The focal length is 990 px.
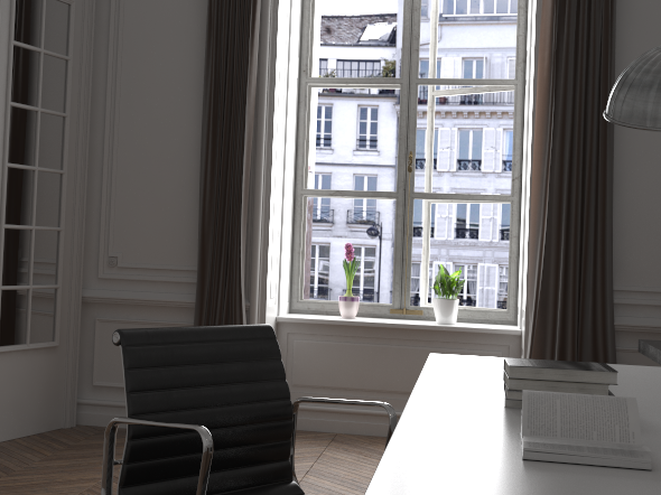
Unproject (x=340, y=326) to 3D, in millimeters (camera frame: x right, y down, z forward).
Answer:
(57, 483, 6102)

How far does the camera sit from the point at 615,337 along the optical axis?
18.1 ft

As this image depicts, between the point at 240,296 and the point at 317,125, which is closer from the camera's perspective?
the point at 240,296

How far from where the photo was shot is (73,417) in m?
5.85

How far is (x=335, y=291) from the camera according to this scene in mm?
9280

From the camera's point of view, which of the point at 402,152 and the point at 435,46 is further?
the point at 435,46

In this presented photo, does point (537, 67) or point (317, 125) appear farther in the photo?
point (317, 125)

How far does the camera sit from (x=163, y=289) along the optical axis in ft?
19.4

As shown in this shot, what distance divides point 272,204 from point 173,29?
122 cm

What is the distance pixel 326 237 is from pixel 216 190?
3572 millimetres

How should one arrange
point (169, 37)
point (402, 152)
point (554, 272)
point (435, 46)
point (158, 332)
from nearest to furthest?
point (158, 332), point (554, 272), point (169, 37), point (402, 152), point (435, 46)

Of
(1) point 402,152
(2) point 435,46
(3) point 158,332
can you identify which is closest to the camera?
(3) point 158,332

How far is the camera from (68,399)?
19.1ft

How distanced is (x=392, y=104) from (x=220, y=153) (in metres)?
3.77

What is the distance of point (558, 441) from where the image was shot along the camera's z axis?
1.86 meters

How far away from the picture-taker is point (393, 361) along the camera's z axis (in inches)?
238

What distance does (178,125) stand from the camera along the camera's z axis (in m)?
5.90

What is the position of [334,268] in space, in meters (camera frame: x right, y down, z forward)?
(0.03, 0.19, 9.28)

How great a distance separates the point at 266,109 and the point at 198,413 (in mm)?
3703

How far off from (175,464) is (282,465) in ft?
1.14

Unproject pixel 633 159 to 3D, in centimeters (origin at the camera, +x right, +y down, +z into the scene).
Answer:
(167, -49, 552)

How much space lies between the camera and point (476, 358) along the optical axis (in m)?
3.59

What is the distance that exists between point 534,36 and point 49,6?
108 inches
